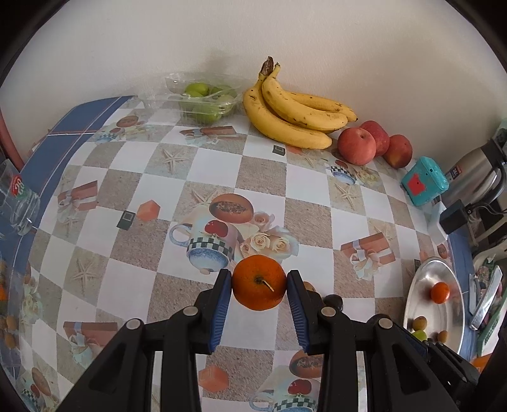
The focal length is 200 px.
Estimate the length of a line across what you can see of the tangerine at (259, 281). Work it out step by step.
Real span ≈ 3.7 cm
Edges: (259, 254), (259, 310)
Span in the image = 310 − 254 = 56 px
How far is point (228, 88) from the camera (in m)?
0.308
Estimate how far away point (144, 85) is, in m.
0.329
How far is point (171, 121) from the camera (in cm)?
30.2
